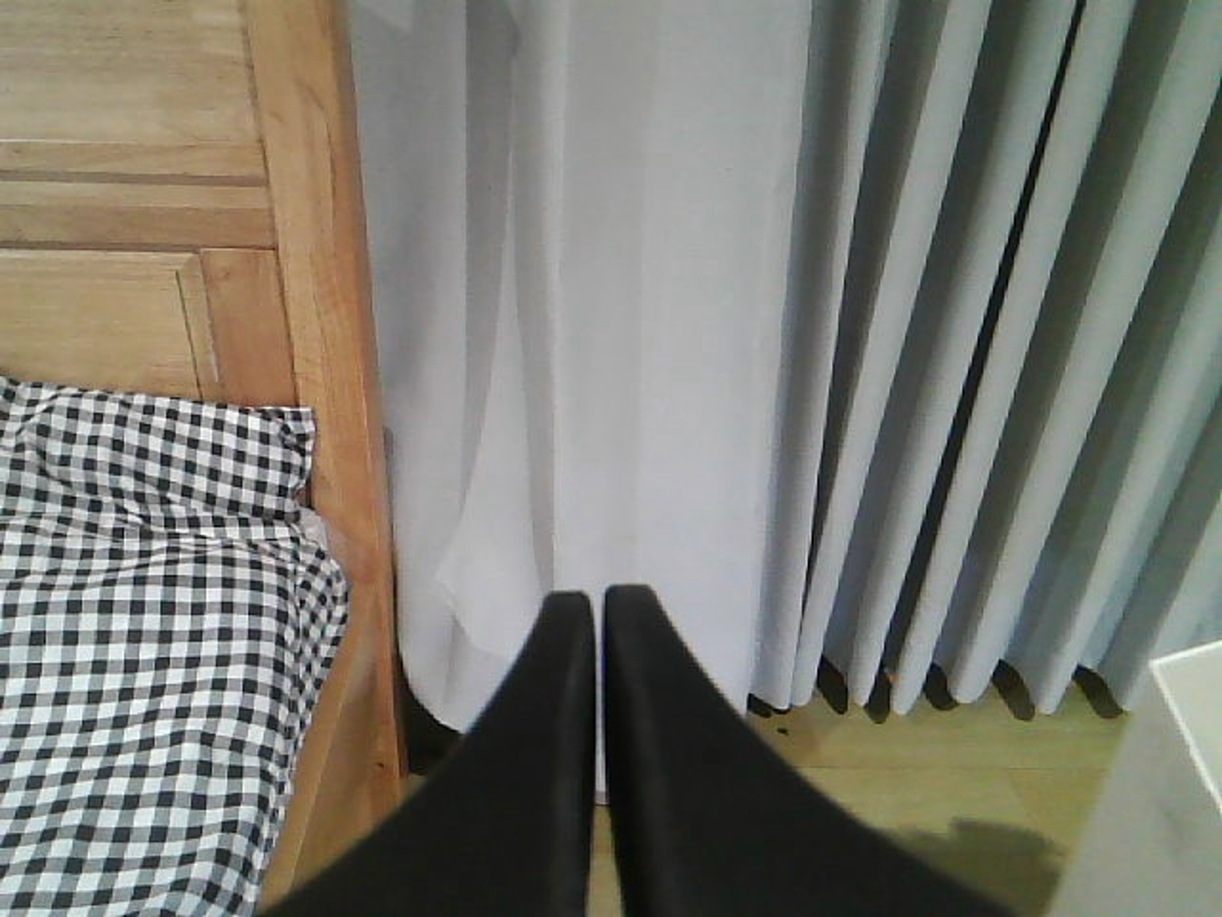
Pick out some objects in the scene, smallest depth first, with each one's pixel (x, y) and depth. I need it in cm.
1. black white checkered bedding: [170, 625], 67.3 cm
2. wooden bed frame: [182, 193], 76.0 cm
3. white curtain: [873, 339], 103.8 cm

